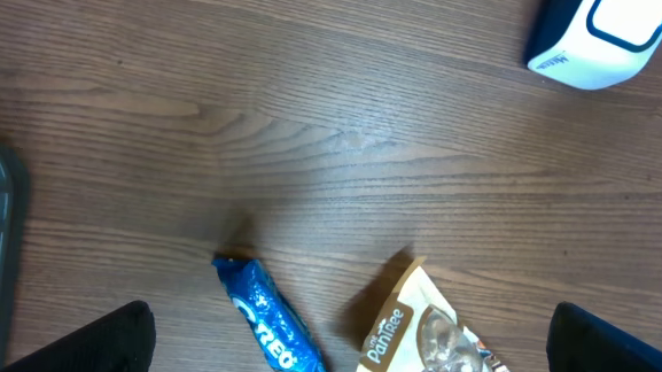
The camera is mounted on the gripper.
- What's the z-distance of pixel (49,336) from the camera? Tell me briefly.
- Its depth is about 0.347m.
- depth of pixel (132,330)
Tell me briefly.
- It's about 0.088m away.
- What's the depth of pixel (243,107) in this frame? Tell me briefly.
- It's roughly 0.347m from the lens.
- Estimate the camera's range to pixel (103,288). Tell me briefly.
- Maybe 0.348m.
